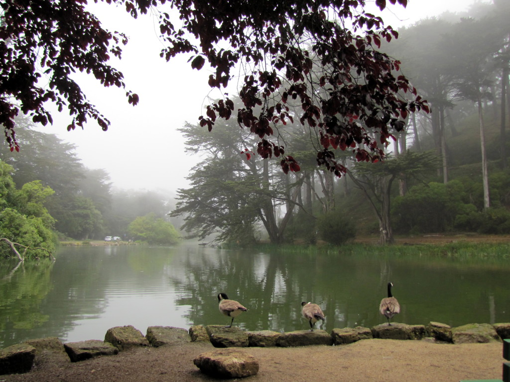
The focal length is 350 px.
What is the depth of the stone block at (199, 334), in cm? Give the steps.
Opposite edges: (188, 333), (207, 333)
Actual size ~ 26.2 cm
Apparent size = 207 - 188 = 19 px
Distance from the camera = focal length * actual size / apparent size = 350 * 26.2 / 19 = 482.6 cm
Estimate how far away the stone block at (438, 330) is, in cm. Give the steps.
Opposite edges: (428, 332), (451, 332)
Actual size ~ 31.9 cm
Apparent size = 451 - 428 = 23 px
Distance from the camera = focal length * actual size / apparent size = 350 * 31.9 / 23 = 485.4 cm
